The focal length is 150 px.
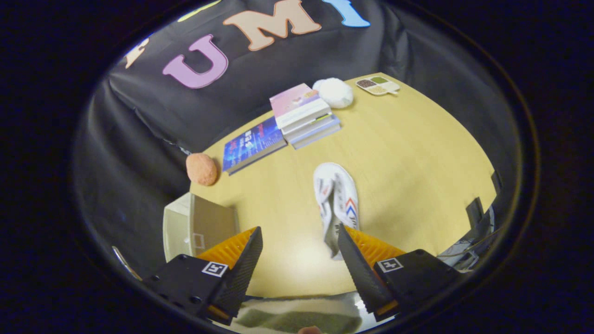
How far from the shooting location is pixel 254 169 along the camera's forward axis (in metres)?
0.493

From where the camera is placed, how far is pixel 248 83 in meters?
0.567

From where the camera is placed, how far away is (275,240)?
333 mm

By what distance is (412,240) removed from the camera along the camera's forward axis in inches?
8.68

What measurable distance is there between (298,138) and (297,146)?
0.113 ft

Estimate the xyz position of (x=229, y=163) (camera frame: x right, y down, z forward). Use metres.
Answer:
(-0.258, -0.039, 0.507)

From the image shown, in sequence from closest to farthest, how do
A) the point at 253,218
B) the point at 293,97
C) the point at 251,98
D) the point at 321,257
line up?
the point at 321,257 → the point at 253,218 → the point at 293,97 → the point at 251,98

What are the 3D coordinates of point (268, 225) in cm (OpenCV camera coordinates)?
(-8.2, 15.3, 36.3)

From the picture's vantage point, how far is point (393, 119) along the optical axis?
1.280 ft

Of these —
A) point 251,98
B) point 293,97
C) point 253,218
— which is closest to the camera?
point 253,218

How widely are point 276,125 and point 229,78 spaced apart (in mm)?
394

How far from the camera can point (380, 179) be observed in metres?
0.322

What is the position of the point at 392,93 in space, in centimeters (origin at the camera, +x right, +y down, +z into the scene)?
(34.9, -34.9, 42.3)

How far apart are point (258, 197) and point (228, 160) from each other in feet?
0.719

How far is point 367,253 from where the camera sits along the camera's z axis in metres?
0.086

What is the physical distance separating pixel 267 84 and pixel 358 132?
511 millimetres

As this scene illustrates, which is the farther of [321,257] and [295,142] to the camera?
[295,142]

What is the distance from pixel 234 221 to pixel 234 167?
0.706ft

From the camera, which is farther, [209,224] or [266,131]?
[266,131]

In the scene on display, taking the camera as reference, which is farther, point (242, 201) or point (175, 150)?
point (175, 150)

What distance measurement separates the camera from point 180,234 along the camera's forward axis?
1.086 ft

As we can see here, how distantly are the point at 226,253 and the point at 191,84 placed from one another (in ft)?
2.679

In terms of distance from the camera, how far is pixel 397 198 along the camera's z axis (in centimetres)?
28.4
